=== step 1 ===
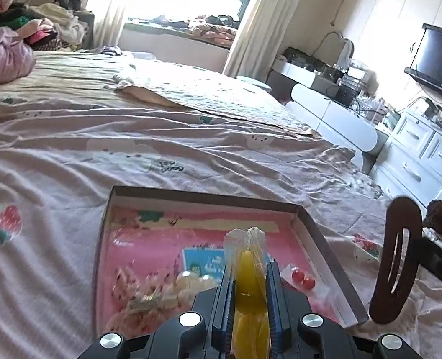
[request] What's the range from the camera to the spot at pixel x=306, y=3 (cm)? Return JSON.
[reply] {"result_cm": 240}
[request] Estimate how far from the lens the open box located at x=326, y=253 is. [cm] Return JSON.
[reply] {"result_cm": 34}
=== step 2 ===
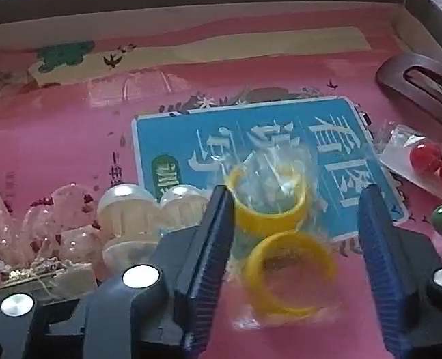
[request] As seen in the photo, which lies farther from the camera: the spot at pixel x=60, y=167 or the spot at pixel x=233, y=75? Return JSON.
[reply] {"result": "spot at pixel x=233, y=75"}
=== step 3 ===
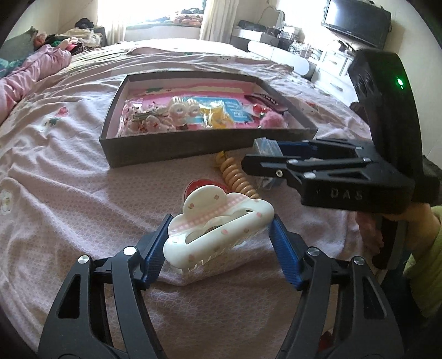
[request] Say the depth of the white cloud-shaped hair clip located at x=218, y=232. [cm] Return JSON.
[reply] {"result_cm": 9}
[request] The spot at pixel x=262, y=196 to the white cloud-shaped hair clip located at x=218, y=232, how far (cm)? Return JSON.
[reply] {"result_cm": 9}
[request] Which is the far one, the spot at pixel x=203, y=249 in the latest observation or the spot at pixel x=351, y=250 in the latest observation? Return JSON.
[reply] {"result": "spot at pixel x=351, y=250 in the latest observation"}
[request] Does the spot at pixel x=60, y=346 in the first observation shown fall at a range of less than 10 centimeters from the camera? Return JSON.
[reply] {"result": false}
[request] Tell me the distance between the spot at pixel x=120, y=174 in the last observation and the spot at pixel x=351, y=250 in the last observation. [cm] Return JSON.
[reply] {"result_cm": 25}
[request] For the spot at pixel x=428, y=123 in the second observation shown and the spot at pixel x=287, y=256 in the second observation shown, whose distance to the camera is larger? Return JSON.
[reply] {"result": "spot at pixel x=428, y=123 in the second observation shown"}
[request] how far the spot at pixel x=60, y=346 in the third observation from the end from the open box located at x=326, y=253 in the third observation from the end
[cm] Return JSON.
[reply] {"result_cm": 36}
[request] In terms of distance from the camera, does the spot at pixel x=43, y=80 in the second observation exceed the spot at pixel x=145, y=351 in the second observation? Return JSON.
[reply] {"result": true}
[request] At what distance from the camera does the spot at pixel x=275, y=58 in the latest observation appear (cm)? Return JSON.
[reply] {"result_cm": 150}
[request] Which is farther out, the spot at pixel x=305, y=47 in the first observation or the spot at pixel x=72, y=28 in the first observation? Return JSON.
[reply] {"result": "spot at pixel x=305, y=47 in the first observation"}
